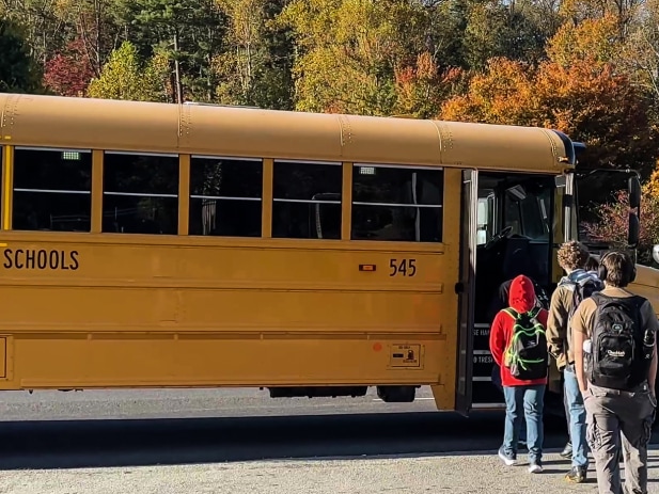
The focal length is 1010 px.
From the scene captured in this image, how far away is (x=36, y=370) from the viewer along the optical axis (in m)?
8.12

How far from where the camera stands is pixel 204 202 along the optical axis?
327 inches

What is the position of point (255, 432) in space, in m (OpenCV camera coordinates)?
(-0.67, 1.72, 9.41)

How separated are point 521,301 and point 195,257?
8.77ft

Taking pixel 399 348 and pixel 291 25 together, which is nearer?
pixel 399 348

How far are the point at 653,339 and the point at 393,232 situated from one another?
3.15 m

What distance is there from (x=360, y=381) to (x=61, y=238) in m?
2.63

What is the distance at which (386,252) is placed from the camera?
8.52 meters

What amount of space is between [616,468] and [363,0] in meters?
51.9

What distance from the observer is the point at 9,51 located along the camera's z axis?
38003mm

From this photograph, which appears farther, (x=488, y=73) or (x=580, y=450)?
(x=488, y=73)

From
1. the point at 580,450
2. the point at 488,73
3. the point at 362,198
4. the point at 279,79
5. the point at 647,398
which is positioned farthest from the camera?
the point at 279,79

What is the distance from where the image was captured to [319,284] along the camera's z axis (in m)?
8.42

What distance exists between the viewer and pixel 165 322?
824cm

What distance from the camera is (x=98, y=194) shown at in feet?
26.8

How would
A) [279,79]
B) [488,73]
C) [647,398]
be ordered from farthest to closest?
[279,79], [488,73], [647,398]

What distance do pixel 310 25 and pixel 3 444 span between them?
5431 cm

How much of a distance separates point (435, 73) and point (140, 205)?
4177cm

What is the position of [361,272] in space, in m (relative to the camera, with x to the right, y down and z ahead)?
(0.27, 0.22, 8.49)

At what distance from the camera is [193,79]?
6477 centimetres

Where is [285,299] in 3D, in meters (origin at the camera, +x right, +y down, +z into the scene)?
(-0.35, 0.43, 8.39)

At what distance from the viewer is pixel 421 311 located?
8573 millimetres

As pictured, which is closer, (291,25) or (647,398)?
(647,398)
